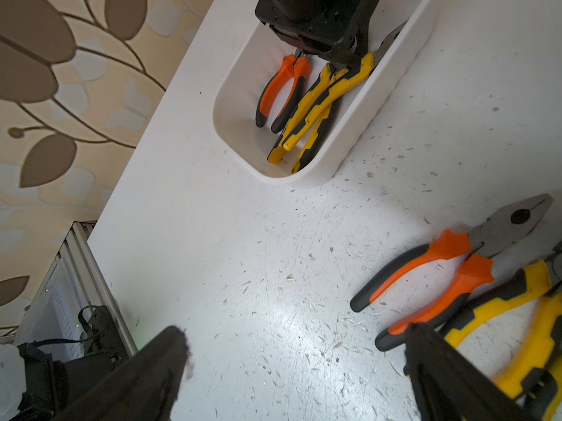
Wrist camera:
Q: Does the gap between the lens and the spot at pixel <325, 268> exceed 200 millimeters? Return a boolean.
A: True
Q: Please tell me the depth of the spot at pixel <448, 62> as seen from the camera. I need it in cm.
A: Approximately 21 centimeters.
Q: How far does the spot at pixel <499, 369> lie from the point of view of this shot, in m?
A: Approximately 0.16 meters.
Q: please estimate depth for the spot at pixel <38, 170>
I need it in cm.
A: Depth: 45 centimeters.
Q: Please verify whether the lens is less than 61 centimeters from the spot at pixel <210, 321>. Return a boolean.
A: True
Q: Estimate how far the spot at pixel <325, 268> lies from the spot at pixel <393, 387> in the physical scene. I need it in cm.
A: Close to 10 centimeters.
